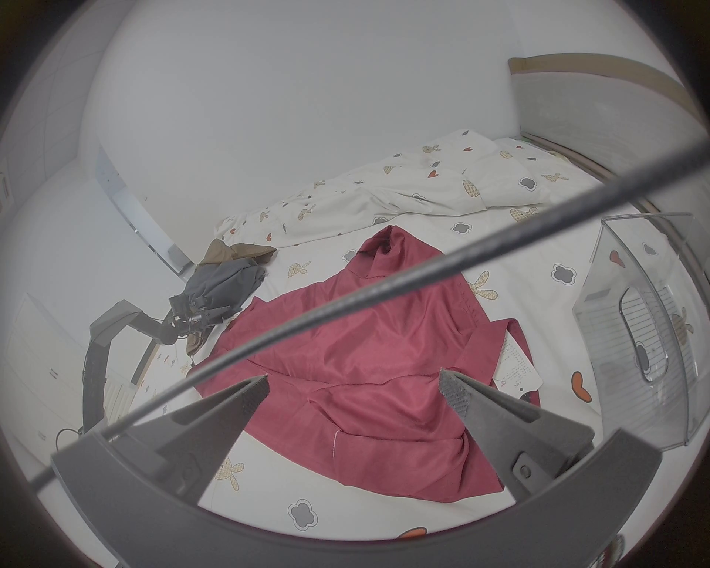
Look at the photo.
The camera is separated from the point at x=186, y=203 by 116 cm.
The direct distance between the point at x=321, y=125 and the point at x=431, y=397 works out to 112 cm.
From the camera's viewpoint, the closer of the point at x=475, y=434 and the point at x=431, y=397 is the point at x=475, y=434.
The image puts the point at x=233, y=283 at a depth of 56 cm.
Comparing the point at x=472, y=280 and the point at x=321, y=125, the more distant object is the point at x=321, y=125.
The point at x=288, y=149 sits 88 cm from the camera.
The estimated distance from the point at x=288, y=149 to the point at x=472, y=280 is 109 cm.
